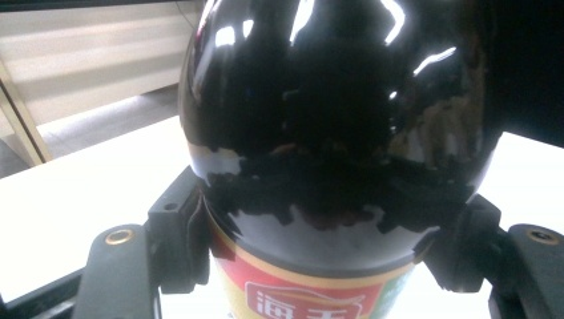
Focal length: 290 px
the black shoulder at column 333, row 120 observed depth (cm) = 4.6
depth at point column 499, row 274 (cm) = 6.7
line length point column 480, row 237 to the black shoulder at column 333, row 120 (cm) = 5.5
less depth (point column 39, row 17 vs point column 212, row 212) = point column 212, row 212
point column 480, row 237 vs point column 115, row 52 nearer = point column 480, row 237
